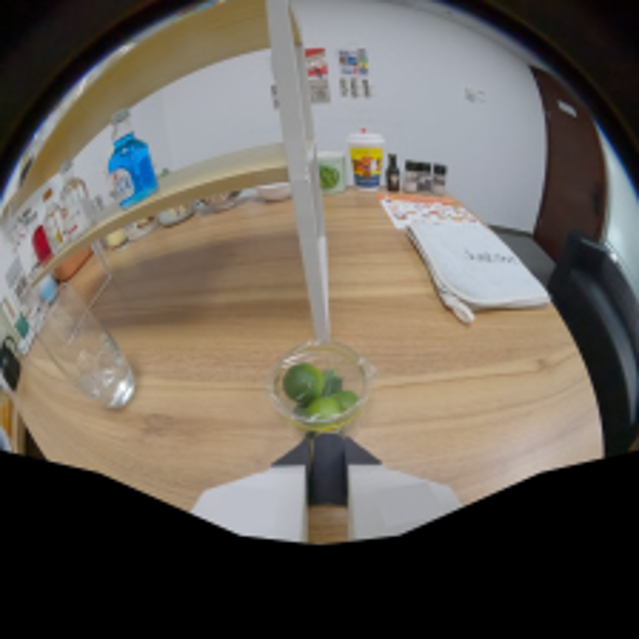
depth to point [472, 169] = 151.2 centimeters
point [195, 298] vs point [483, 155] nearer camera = point [195, 298]
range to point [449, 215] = 42.7 centimeters
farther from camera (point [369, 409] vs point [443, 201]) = point [443, 201]
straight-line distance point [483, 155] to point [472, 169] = 20.6 centimeters
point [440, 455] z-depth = 14.9 centimeters
